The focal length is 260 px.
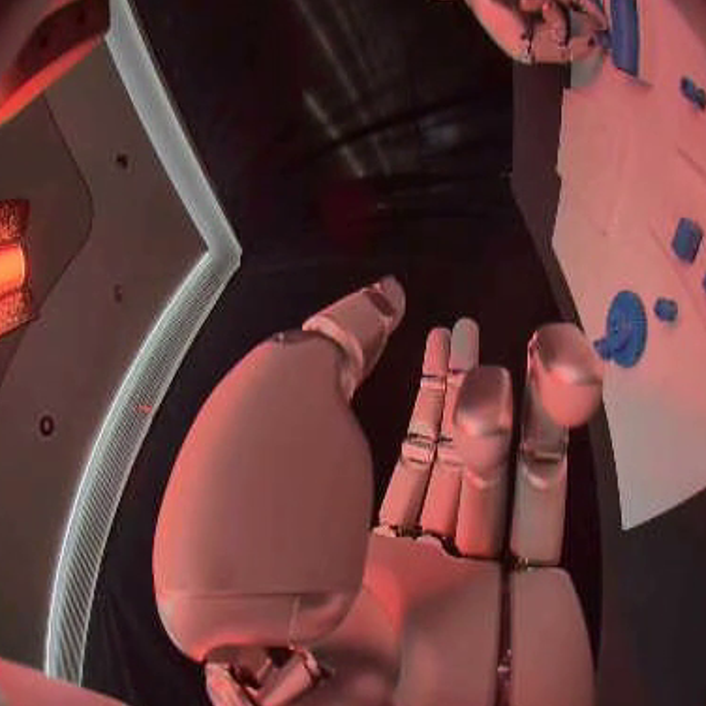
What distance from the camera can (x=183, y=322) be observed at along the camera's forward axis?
5.266ft

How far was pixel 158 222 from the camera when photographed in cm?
134.9

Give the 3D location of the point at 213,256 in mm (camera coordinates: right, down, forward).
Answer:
(-1066, -609, 1760)

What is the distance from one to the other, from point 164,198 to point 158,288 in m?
0.487

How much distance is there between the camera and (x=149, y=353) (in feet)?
4.596

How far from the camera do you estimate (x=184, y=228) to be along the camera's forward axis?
60.03 inches

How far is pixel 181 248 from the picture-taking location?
5.017 feet

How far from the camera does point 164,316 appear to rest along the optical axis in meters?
1.477

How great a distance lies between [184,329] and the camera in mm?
1619

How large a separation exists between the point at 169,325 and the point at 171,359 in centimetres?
18.8

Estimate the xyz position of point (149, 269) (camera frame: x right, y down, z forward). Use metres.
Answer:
(-1.329, -0.469, 1.350)

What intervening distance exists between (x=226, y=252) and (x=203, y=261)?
0.693 feet

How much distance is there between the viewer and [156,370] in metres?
1.454

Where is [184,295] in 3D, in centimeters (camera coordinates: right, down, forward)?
(-119.6, -35.1, 159.9)

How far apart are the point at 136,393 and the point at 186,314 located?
22.29 inches

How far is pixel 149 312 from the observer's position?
1.389 metres
